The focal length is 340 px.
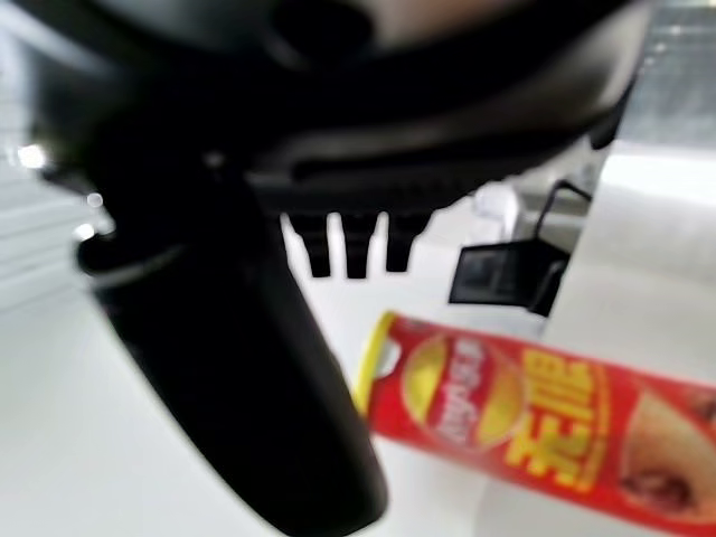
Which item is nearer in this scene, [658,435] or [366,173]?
[366,173]

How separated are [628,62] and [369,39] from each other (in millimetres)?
41

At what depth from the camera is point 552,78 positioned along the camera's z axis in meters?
0.05

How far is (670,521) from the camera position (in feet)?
0.39

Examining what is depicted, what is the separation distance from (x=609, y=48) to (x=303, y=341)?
6.6cm

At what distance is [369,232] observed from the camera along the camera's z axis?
136mm

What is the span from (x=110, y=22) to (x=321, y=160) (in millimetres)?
33

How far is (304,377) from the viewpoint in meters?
0.06

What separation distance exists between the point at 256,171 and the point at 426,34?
0.111 feet

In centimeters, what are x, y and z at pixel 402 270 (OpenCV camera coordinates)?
(2.2, -0.5, 16.2)

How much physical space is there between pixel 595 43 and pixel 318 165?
45mm

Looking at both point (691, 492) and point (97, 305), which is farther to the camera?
point (691, 492)

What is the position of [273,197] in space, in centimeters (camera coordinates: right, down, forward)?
(-2.2, -2.2, 9.1)

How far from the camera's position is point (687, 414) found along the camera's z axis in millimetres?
122

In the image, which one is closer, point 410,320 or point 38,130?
point 38,130

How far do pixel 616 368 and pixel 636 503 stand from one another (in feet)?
0.16

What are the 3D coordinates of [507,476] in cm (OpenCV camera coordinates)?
(6.2, 8.1, 14.0)

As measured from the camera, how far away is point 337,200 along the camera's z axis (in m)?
0.09

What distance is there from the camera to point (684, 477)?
118 mm

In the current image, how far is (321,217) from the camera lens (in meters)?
0.12

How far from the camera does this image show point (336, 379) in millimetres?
67
